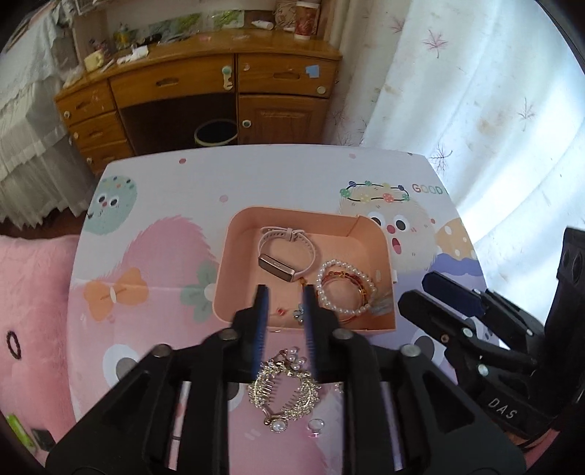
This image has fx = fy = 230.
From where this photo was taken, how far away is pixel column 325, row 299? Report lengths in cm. The depth is 23.5 centimetres.
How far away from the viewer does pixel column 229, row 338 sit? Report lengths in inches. It's 3.0 inches away.
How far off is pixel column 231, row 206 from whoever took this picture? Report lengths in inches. I'd say 11.7 inches.
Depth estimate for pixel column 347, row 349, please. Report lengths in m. Its depth is about 0.068 metres.
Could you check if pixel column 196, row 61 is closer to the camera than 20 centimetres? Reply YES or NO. NO.
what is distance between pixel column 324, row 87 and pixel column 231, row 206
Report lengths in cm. Somewhere around 64.0 centimetres.
